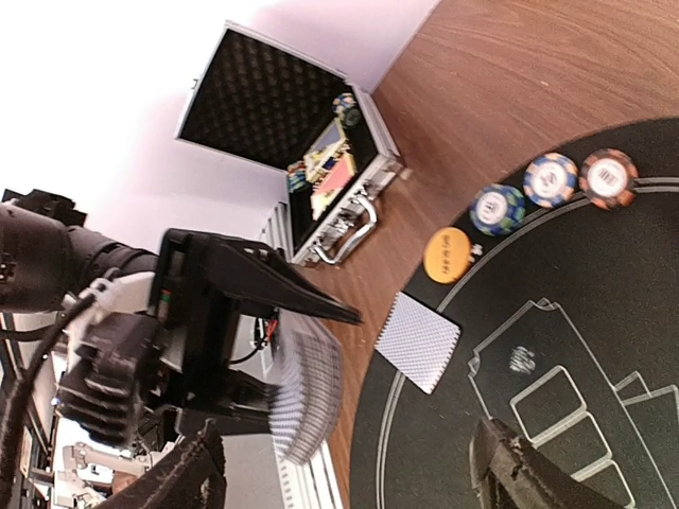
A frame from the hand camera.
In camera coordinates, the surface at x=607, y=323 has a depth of 17.5cm.
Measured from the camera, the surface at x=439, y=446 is 25.0cm away.
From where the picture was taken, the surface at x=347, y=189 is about 41.3cm away.
